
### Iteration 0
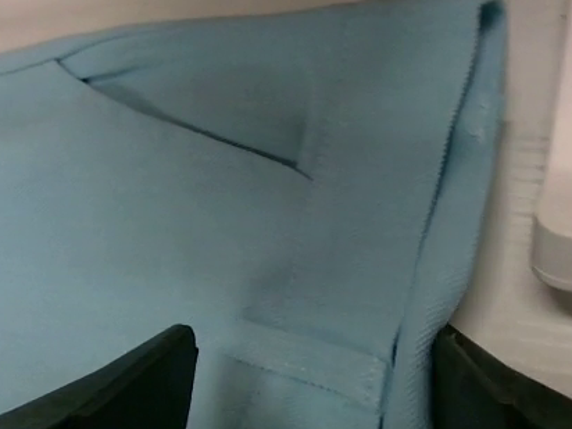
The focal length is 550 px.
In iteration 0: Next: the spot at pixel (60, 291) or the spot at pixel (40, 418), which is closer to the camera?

Pretty sure it's the spot at pixel (40, 418).

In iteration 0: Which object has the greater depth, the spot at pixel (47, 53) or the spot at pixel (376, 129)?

That would be the spot at pixel (47, 53).


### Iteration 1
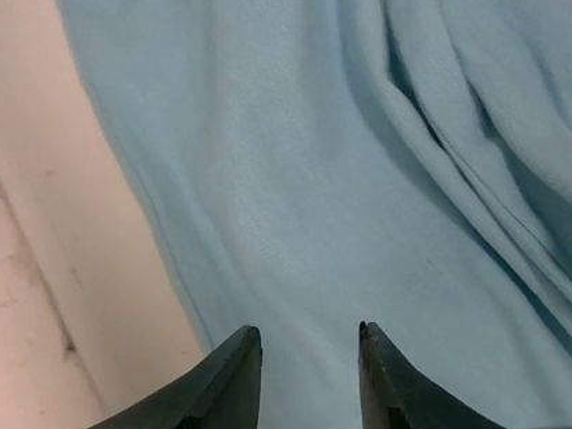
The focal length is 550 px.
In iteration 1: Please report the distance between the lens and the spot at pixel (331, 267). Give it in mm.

258 mm from the camera.

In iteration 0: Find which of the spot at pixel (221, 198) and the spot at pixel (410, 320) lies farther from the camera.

It's the spot at pixel (221, 198).

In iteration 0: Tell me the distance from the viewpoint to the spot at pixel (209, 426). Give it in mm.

Its depth is about 165 mm.

